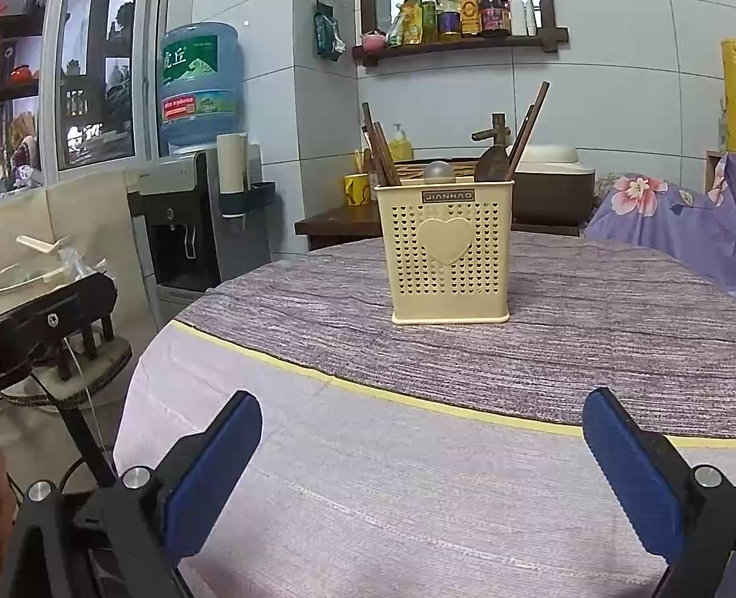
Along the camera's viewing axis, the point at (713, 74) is 31in out.
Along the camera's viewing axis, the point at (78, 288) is 5in out.
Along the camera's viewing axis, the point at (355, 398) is 13in out.
